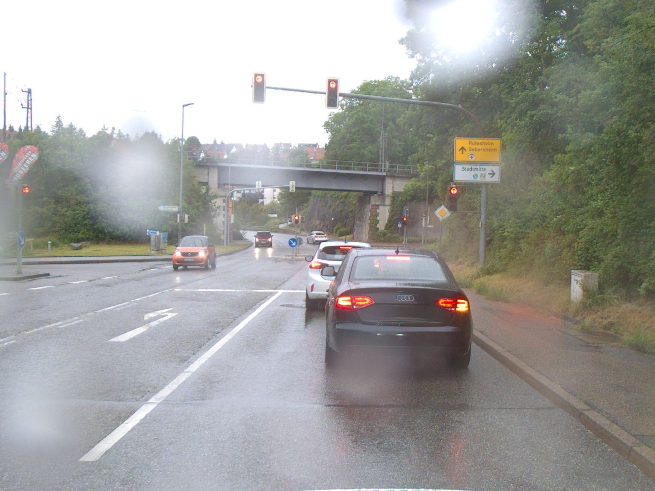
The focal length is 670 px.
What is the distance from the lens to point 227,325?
1177 cm

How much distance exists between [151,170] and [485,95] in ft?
132

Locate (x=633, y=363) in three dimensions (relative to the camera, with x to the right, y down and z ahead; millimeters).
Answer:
(3795, 1397, 8204)

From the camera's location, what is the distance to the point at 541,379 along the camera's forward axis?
716 centimetres

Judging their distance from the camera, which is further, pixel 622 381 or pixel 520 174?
pixel 520 174

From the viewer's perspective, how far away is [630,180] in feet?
41.9

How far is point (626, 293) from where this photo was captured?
41.2ft

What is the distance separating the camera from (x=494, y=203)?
2554 cm

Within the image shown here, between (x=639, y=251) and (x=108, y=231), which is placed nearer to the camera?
(x=639, y=251)

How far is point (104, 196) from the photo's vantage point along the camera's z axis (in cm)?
6292

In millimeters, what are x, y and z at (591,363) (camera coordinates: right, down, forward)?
(3158, 1348, 7944)

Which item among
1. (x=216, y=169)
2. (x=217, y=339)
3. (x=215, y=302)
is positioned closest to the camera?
(x=217, y=339)

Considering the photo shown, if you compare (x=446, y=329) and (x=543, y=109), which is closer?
(x=446, y=329)

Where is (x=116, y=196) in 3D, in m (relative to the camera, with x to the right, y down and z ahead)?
(-19.29, -4.34, 62.93)

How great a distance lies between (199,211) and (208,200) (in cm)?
287

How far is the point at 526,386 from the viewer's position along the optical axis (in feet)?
23.0

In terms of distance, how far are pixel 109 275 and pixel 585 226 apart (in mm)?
19144

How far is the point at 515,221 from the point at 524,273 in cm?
313

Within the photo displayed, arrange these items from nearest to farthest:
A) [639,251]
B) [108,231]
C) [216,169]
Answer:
1. [639,251]
2. [108,231]
3. [216,169]

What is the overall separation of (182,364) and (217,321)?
13.9 ft

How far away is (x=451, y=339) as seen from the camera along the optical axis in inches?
289

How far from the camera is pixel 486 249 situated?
2523cm

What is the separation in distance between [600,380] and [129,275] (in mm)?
23288
